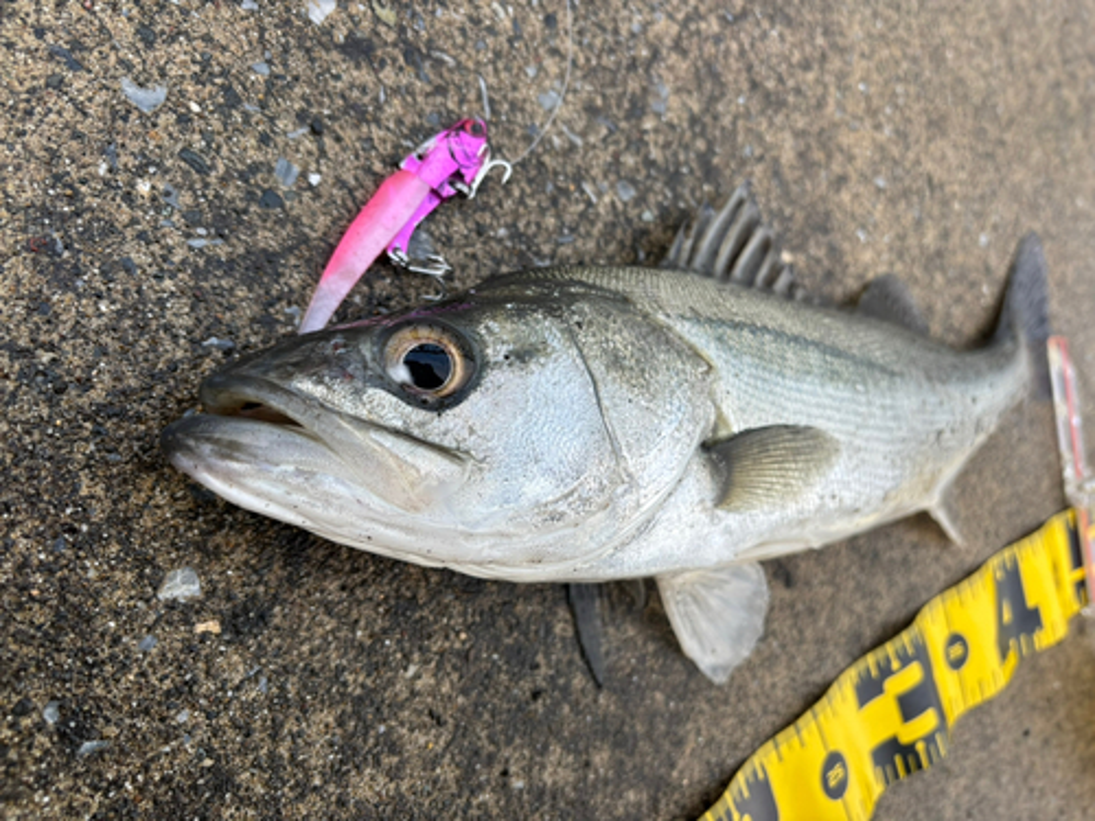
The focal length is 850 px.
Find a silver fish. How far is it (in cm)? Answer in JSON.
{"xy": [616, 428], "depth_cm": 34.3}
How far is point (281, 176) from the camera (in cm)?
39.0
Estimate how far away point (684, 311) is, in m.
0.391
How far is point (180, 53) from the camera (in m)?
0.373
